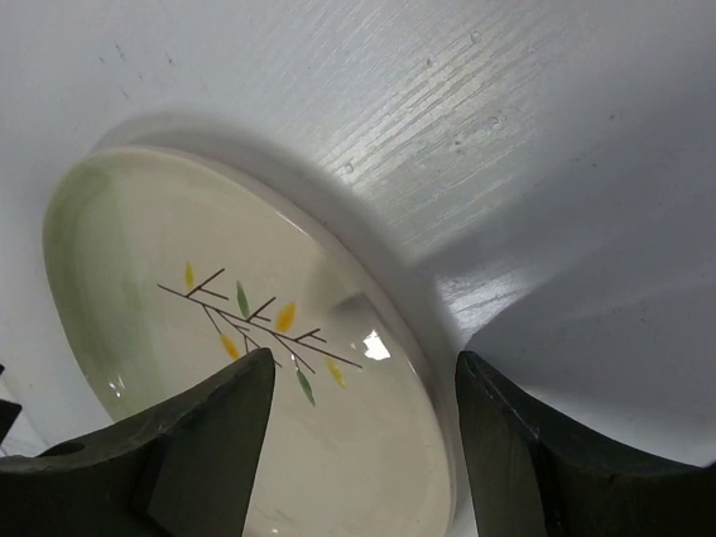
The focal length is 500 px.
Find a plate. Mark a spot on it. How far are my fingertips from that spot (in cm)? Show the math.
Where the fingertips would meet: at (363, 362), depth: about 14.9 cm
Plate: at (184, 268), depth: about 18.2 cm
Forward = object depth - fingertip depth = 18.2 - 14.9 = 3.3 cm
Right of the fingertips: about -6.7 cm
Down from the fingertips: about -3.0 cm
Total distance = sqrt(forward^2 + right^2 + down^2) = sqrt(3.3^2 + (-6.7)^2 + (-3.0)^2) = 8.0 cm
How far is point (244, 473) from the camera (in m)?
0.119
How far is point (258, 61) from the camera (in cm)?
13.6
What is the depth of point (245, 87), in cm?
14.1
